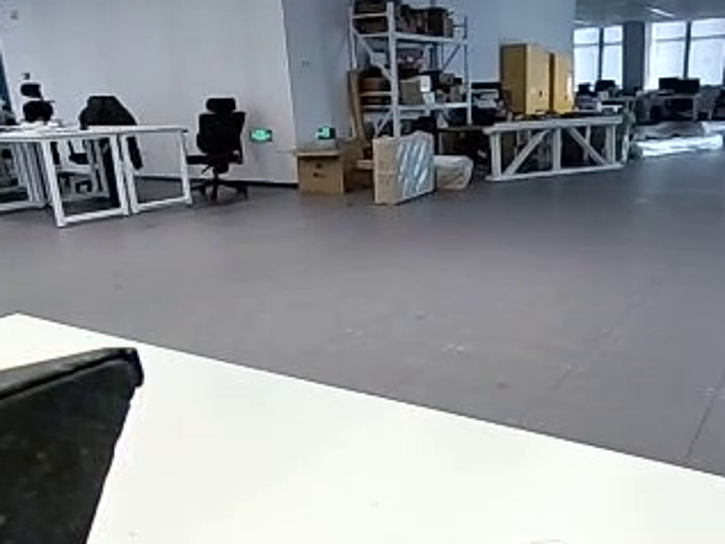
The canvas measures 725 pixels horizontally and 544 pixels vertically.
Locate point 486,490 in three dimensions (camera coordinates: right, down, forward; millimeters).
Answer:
(72, 128, 392)

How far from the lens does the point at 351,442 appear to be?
1.531ft

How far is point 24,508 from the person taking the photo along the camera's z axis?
7.4 centimetres

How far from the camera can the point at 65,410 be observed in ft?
0.268

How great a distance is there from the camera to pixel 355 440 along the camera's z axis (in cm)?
46.6

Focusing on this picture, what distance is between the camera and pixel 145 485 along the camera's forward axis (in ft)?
1.428

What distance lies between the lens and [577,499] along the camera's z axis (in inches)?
14.64

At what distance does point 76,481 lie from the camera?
0.273ft

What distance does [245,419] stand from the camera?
20.26 inches

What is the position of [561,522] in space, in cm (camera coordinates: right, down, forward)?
(10.7, 13.4, 35.4)

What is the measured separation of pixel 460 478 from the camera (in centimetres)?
40.7

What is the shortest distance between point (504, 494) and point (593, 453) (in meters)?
0.073

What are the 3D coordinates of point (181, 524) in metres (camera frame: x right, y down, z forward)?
(-0.101, 0.142, 0.392)
